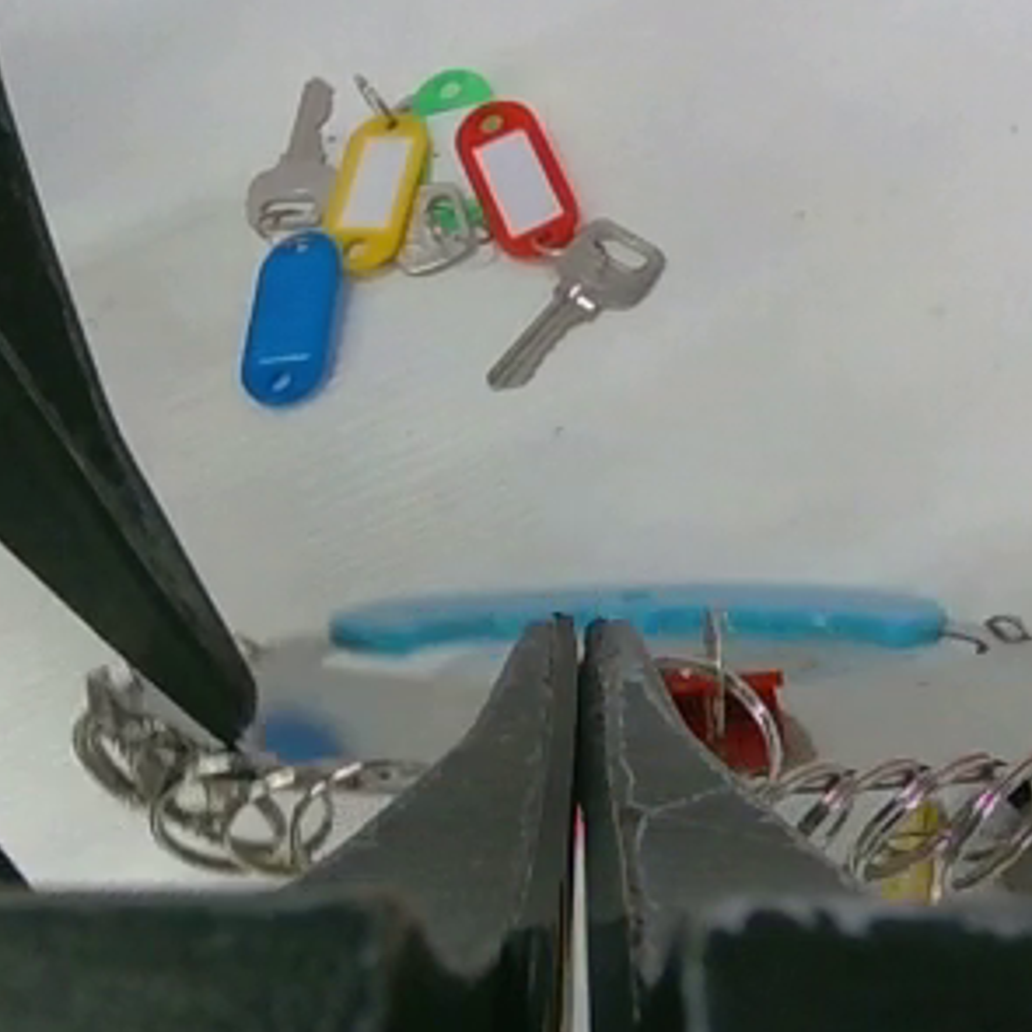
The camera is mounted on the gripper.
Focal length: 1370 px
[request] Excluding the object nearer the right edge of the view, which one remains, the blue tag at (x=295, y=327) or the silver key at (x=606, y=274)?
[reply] The blue tag.
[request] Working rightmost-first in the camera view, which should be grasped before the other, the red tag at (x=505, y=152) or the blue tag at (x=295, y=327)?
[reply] The red tag.
